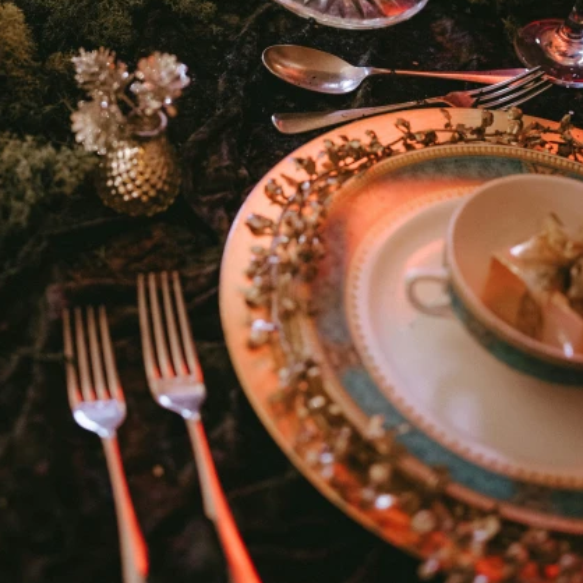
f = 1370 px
From the camera, how far is the silver fork at column 465, row 101? Reply in plain English.
Somewhere near 89 cm.
Could you tell me how long the silver fork at column 465, row 101 is in the real world? Reply in plain English.
Roughly 18 cm.
